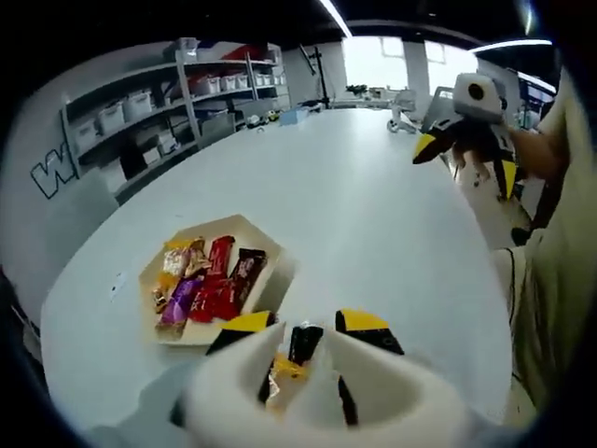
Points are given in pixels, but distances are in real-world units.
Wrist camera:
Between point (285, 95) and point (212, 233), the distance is 4855 mm.
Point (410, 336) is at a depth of 140 mm.
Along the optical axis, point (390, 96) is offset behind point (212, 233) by 2449 mm.
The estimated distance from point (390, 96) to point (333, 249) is 3747 mm.
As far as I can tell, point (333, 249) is 247 mm from the camera.
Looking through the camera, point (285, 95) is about 3993 mm away.
